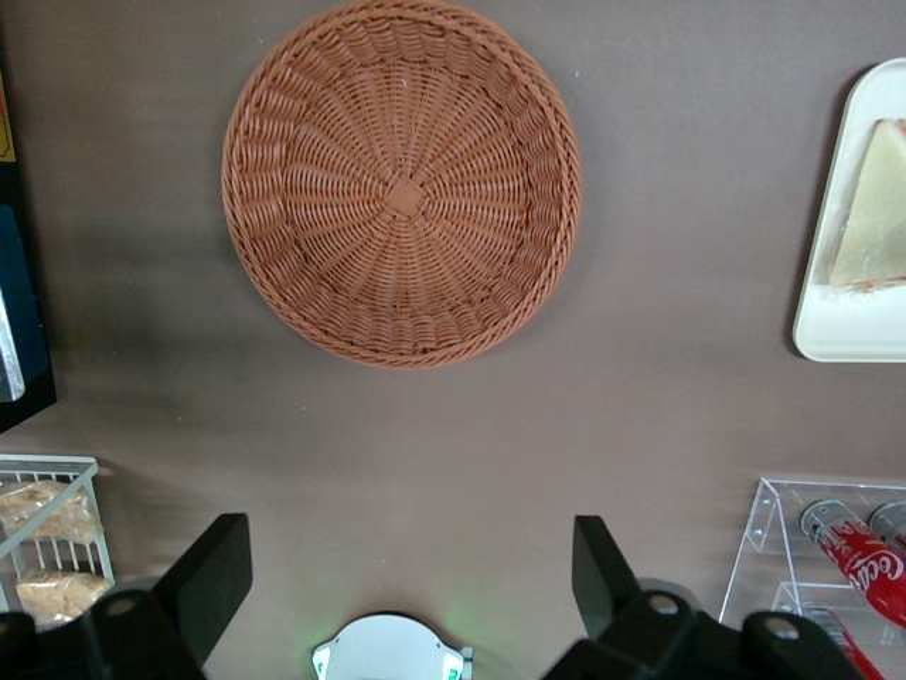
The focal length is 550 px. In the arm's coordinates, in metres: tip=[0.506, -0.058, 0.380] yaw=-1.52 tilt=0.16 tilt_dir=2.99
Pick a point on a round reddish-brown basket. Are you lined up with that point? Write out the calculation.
Round reddish-brown basket: pixel (404, 176)
Where the gripper would land: (453, 276)
Offset right in the image ~ -0.042 m
Offset up in the image ~ 0.090 m
Image right, in the arm's axes = (cos(yaw), sin(yaw)) = (cos(-1.52), sin(-1.52)) = (0.051, -0.999)
Image up, in the arm's axes = (-sin(yaw), cos(yaw)) = (0.999, 0.051)
Move = offset right * image right + offset up * image up = -0.042 * (0.051, -0.999) + 0.090 * (0.999, 0.051) = (0.088, 0.047) m
Goal = tip + move = (0.506, -0.058) + (0.088, 0.047) = (0.594, -0.011) m
Distance to move = sqrt(0.088**2 + 0.047**2) = 0.100 m
Lined up (within 0.02 m)? 0.100 >= 0.02, so no
